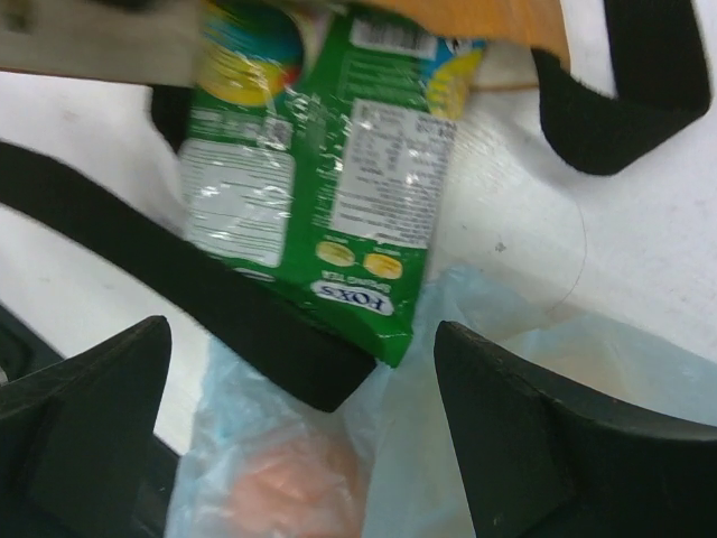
**Question:** Estimate how far from the lens the light blue grocery bag @ x=613, y=356 is. Give it in mm. Tell me briefly.
**Answer:** Estimated at 244 millimetres.

**Question:** Does the black strap @ x=120, y=258 lie beyond 600 millimetres of the camera? True or false?
**Answer:** false

**Question:** I'd like the distance from the camera to the glossy green snack packet @ x=322, y=202. Give it in mm. Tell me briefly.
**Answer:** Roughly 232 millimetres.

**Question:** i need the depth for the surface at x=106, y=178
Give it in mm. Tell me briefly.
**Answer:** About 281 millimetres from the camera.

**Question:** Figure out whether the surface at x=185, y=355 or the surface at x=251, y=218 is nearer the camera. Tell me briefly.
**Answer:** The surface at x=251, y=218, by the look of it.

**Question:** Does the surface at x=416, y=221 lie beyond 100 millimetres of the camera? True or false?
**Answer:** true

**Question:** Camera distance of the surface at x=370, y=319? Give it in mm. Tell me briefly.
**Answer:** It's 250 millimetres away.

**Question:** Please tell me the depth of the surface at x=492, y=248 as seen from the camera. Give it in mm. Tell me briefly.
**Answer:** It's roughly 251 millimetres from the lens.

